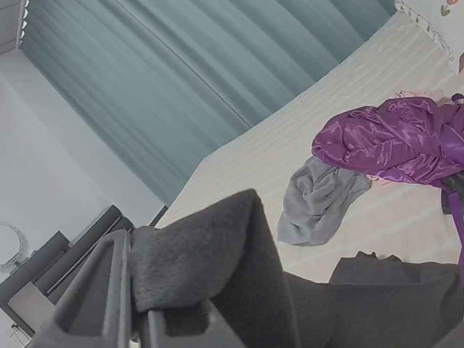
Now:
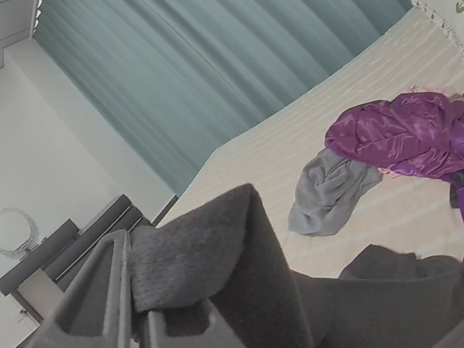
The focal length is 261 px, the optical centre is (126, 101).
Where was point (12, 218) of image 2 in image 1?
[1, 231]
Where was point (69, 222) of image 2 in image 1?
[58, 234]
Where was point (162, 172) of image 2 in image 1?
[151, 183]
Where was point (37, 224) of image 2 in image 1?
[27, 237]
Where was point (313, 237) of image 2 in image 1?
[302, 247]
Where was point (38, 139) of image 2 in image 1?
[25, 151]
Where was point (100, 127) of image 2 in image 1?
[88, 138]
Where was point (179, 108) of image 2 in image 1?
[166, 117]
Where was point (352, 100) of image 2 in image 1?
[338, 107]
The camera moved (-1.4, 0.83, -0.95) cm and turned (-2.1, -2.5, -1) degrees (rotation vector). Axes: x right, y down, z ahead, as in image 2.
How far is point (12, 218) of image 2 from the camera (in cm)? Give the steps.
In image 1: (1, 231)
Lens distortion: too large to triangulate
Estimated depth ≈ 264.8 cm
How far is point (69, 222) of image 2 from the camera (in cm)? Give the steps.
In image 1: (58, 234)
Lens distortion: too large to triangulate
Estimated depth ≈ 252.1 cm
